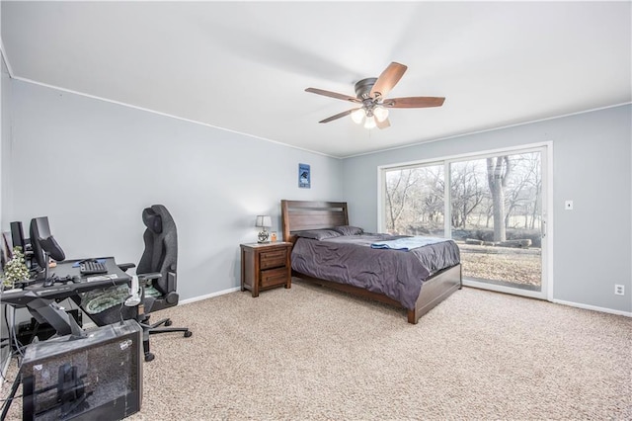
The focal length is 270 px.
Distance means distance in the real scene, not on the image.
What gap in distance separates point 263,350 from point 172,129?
2773 millimetres

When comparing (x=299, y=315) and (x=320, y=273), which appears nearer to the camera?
(x=299, y=315)

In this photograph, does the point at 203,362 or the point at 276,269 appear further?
the point at 276,269

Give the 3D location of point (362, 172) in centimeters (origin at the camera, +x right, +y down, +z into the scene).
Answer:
(96, -78, 555)

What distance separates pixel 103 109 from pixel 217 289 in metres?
2.52

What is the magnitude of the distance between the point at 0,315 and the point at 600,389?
166 inches

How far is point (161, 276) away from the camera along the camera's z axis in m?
2.19

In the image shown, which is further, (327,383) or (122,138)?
(122,138)

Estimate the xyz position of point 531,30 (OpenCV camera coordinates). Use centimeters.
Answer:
(142, -119, 178)

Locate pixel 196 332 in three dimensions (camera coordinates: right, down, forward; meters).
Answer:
(-1.18, 1.19, 2.64)

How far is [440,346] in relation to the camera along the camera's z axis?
7.86 ft

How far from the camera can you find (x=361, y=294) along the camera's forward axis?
3430mm

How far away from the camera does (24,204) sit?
2.43 meters

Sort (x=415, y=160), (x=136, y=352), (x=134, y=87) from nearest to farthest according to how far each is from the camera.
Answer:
(x=136, y=352) < (x=134, y=87) < (x=415, y=160)

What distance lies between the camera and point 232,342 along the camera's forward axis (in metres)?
2.46

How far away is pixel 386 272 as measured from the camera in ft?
10.4

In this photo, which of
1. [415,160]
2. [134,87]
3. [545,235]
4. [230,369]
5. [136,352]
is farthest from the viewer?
[415,160]

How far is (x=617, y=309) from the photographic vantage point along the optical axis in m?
3.07

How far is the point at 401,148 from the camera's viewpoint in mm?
4949

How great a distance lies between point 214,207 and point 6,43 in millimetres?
2303

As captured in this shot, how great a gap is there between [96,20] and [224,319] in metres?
2.73

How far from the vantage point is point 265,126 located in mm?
3789

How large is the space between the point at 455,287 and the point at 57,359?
4234mm
